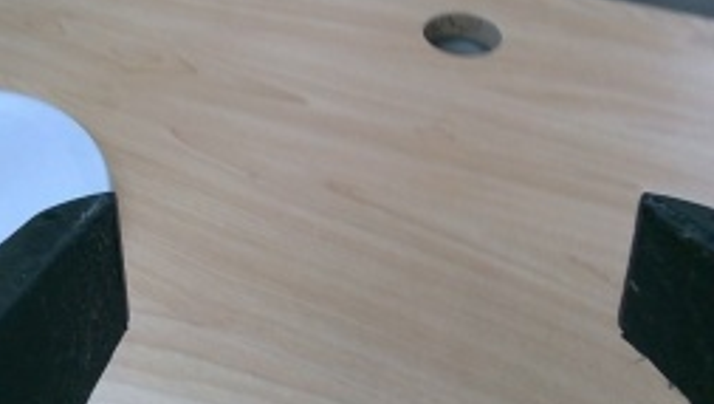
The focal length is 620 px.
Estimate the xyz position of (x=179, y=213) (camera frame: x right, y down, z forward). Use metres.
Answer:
(-0.083, 0.005, 0.282)

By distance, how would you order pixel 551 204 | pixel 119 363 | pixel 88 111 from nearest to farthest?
pixel 119 363
pixel 551 204
pixel 88 111

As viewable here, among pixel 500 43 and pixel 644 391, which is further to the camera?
pixel 500 43

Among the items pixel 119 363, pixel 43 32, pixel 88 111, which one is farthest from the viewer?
pixel 43 32

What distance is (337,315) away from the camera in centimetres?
25.1

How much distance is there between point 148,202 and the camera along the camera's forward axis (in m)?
0.287

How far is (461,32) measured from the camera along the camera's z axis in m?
0.399

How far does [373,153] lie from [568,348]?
0.130 metres

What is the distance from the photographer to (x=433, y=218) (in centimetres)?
28.8

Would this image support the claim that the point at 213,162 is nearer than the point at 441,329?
No

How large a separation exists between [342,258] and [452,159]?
84 mm

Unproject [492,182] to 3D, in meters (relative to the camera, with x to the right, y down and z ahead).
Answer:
(0.066, -0.010, 0.305)

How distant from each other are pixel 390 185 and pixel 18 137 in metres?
0.188

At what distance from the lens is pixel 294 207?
288 millimetres

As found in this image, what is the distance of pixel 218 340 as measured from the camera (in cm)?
24.0

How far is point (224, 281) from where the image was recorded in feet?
0.850

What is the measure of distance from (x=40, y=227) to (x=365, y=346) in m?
0.176

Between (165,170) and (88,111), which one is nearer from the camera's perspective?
(165,170)

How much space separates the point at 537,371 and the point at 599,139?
5.72 inches

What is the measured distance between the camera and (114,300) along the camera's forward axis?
9.2 centimetres

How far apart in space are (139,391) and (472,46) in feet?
0.920

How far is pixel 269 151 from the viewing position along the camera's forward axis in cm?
31.2

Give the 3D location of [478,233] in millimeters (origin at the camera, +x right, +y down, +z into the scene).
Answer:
(54, 14, 283)
